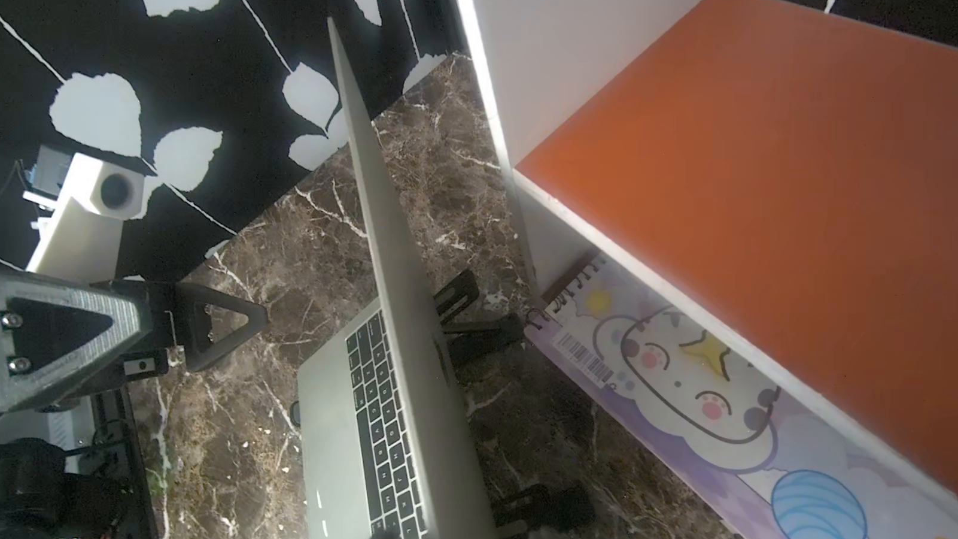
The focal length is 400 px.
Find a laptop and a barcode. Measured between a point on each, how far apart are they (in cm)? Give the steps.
Laptop: at (389, 451), depth ≈ 35.9 cm
Barcode: at (581, 354), depth ≈ 27.8 cm
Gap in the image plane ≈ 17.0 cm
Depth gap = 35.9 - 27.8 = 8.1 cm
Distance = sqrt(gap in the image plane^2 + depth gap^2) = sqrt(17.0^2 + 8.1^2) = 18.8 cm
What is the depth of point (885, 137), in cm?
15.6
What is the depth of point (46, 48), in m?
0.452
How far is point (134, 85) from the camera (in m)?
0.513
